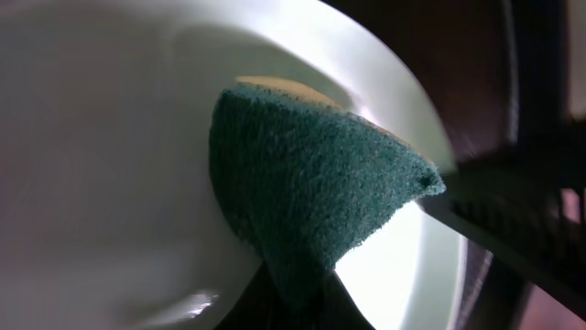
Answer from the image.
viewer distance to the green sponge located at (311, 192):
7.3 cm
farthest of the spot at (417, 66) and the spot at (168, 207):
the spot at (417, 66)
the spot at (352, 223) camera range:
7.4 cm
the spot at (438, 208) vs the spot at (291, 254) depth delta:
4.8 cm
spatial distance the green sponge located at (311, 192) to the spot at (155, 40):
6.4 cm
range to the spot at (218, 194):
8.6 cm
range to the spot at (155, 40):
8.7 cm
